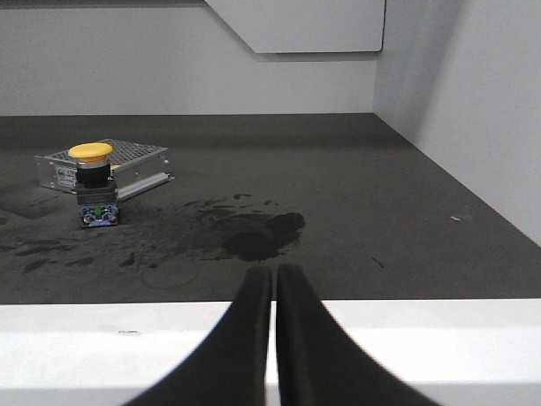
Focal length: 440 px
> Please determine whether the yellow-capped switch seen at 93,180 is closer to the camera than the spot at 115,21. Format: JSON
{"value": true}
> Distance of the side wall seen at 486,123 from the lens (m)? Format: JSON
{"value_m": 0.474}
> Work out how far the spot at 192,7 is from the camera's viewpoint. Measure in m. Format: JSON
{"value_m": 0.885}
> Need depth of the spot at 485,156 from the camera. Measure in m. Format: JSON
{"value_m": 0.478}
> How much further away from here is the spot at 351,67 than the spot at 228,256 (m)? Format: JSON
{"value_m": 0.563}
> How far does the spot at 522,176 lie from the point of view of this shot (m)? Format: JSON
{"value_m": 0.411}
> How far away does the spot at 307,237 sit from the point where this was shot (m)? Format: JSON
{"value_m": 0.403}
